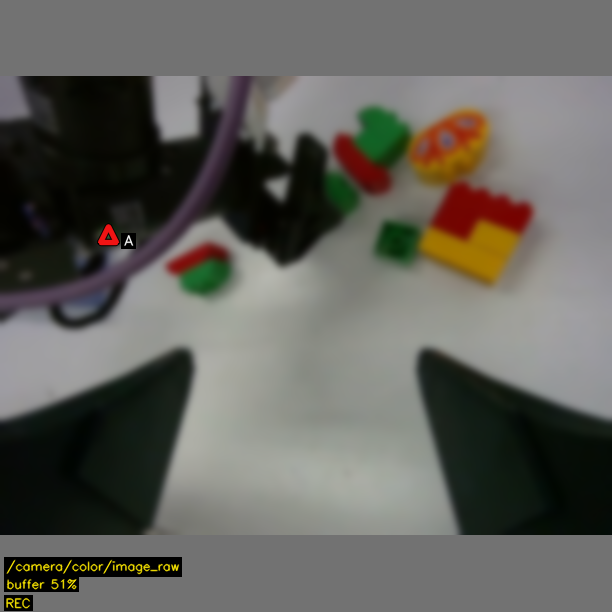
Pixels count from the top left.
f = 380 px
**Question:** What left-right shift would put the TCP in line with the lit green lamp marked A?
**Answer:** 4.4 in to the left.

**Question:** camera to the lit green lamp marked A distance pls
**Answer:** 8.4 in.

